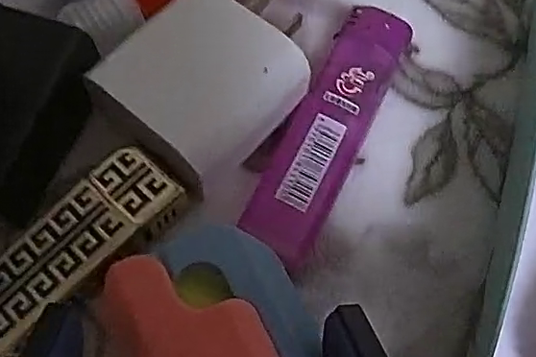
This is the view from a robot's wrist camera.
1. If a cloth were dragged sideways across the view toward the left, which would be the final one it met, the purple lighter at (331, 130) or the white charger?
the white charger
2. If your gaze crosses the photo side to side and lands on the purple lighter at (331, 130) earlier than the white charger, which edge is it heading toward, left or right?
left
